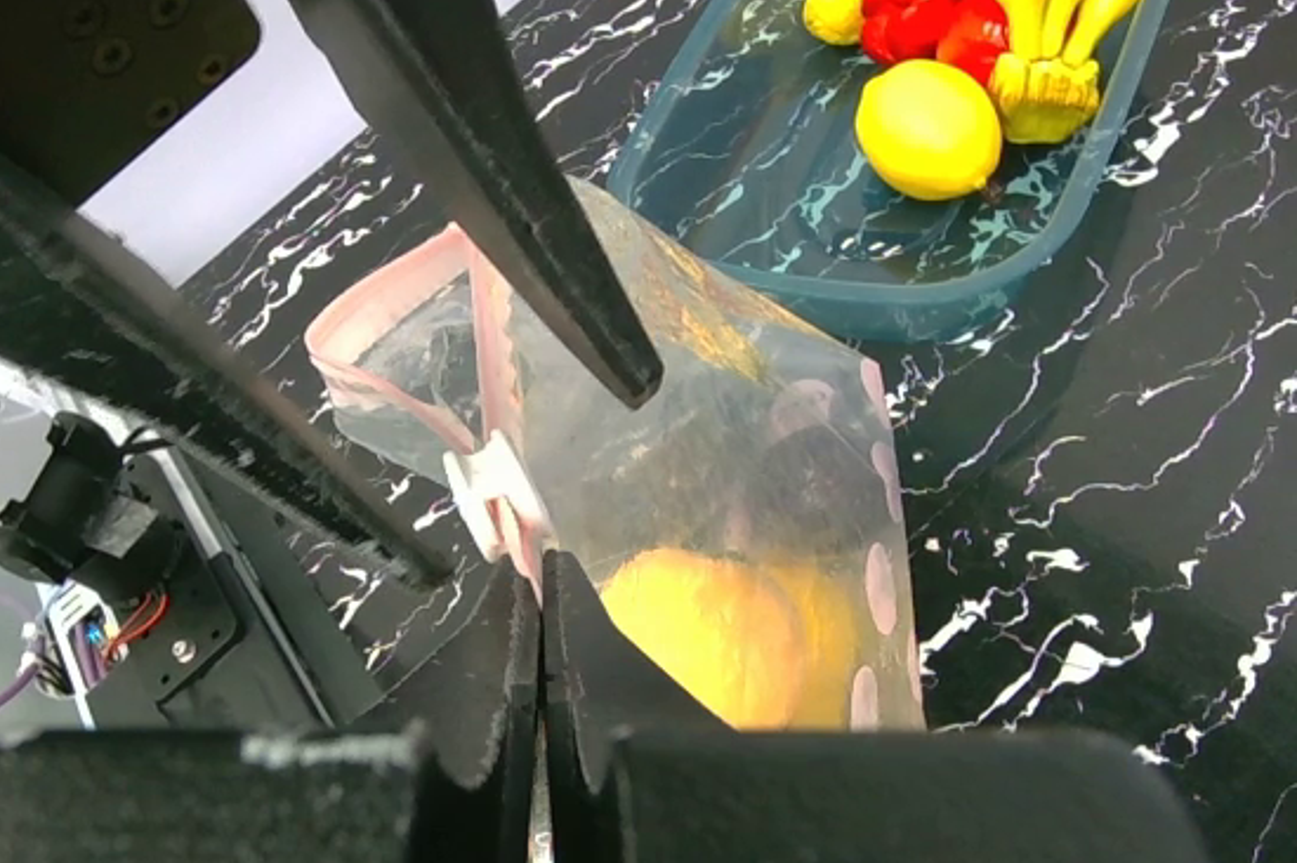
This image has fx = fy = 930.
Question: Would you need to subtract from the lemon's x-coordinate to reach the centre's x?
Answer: yes

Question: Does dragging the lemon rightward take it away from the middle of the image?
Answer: yes

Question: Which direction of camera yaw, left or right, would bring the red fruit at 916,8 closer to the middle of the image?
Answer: right

